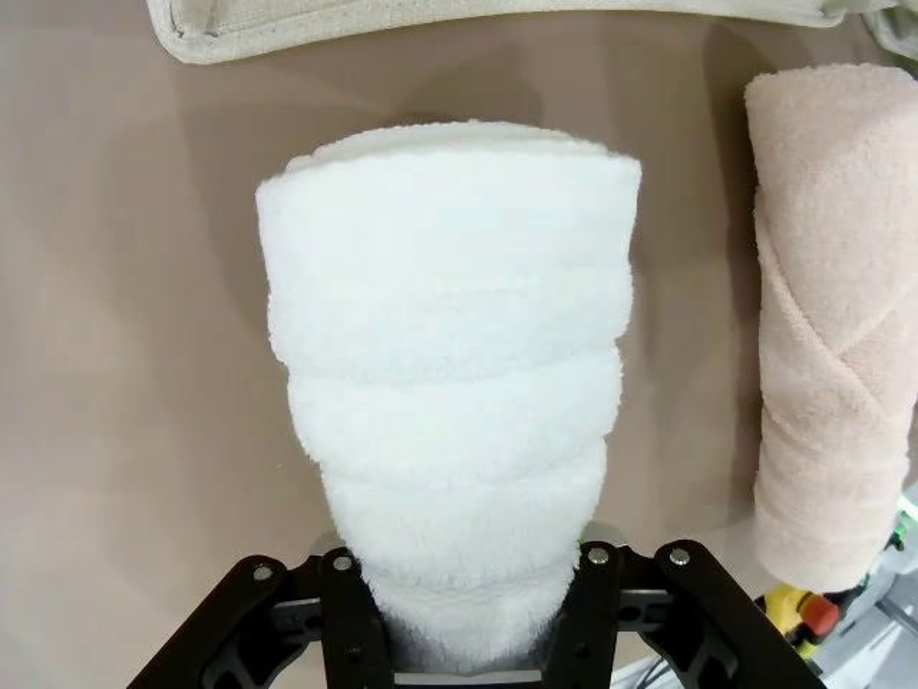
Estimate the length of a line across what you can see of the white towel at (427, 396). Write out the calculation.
Physical size ≈ 5.9 cm
Edge pixels: (289, 396), (620, 396)
Apparent size = 620 - 289 = 331 px
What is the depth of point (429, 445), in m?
0.080
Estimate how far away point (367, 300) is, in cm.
7.4
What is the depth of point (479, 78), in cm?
14.7
